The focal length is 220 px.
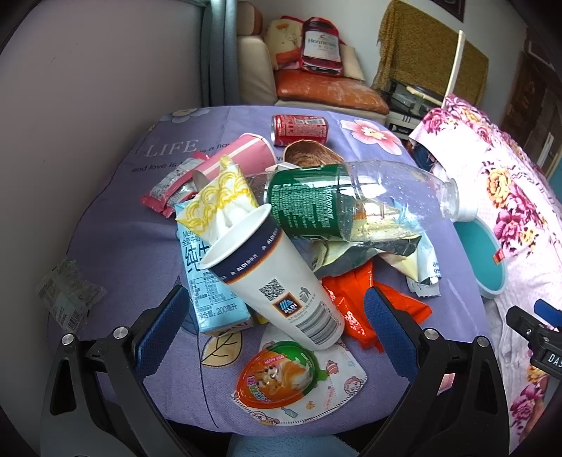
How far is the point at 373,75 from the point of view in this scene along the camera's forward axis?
129.1 centimetres

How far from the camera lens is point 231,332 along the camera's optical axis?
16.9 cm

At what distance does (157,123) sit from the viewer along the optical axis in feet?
1.344

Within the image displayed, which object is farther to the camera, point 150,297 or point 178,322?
point 150,297

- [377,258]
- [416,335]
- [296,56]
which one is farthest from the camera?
[296,56]

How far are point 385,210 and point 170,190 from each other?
235 mm

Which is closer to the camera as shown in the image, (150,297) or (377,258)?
(150,297)

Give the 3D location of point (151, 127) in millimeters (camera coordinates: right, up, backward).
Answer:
(-297, 234, -394)

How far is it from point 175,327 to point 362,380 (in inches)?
6.42

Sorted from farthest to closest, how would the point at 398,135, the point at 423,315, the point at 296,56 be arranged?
the point at 398,135 > the point at 296,56 > the point at 423,315

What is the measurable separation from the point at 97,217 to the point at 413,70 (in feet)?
6.654

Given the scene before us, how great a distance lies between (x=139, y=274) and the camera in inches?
7.71

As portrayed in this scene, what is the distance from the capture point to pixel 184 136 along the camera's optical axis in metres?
0.372

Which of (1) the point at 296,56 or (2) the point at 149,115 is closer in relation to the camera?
(2) the point at 149,115

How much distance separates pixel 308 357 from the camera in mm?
149

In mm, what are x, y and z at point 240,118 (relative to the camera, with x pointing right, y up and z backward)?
(-87, 242, -427)

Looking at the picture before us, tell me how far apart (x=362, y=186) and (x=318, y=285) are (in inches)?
2.88

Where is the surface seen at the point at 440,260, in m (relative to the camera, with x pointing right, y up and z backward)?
(0.223, -0.045, -0.240)

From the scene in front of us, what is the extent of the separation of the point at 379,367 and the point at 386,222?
0.138 m

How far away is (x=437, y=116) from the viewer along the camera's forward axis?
1.952 ft

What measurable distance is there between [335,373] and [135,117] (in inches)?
23.56

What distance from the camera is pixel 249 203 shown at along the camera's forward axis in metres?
0.160

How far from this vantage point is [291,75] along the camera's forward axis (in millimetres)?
1016
